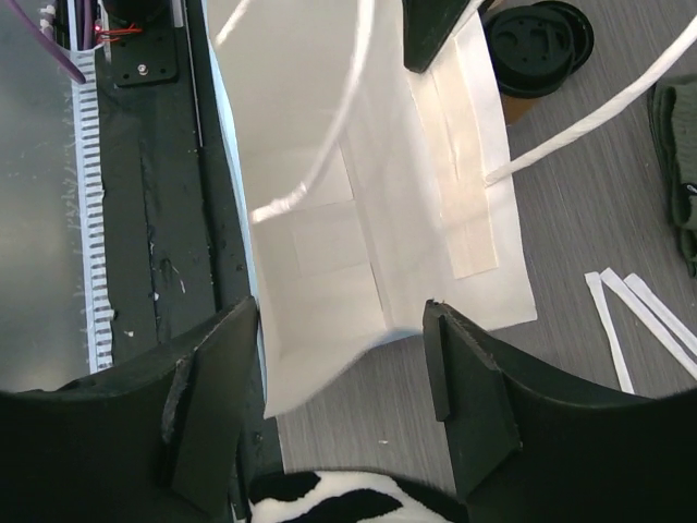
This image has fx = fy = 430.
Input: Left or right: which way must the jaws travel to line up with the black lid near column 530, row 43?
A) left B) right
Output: B
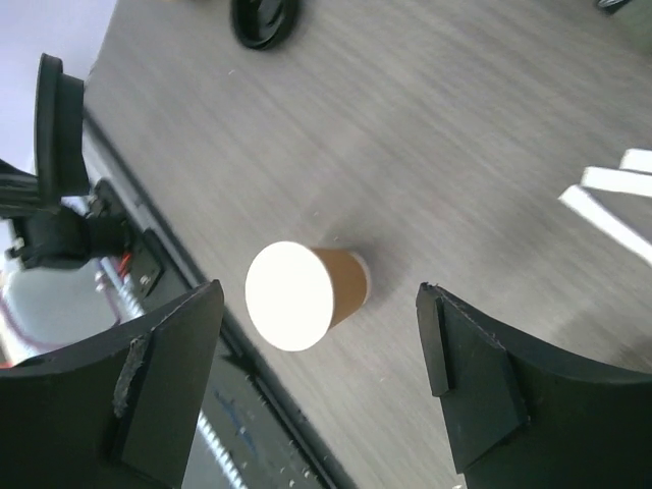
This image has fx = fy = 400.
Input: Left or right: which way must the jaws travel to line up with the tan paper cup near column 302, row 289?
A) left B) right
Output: A
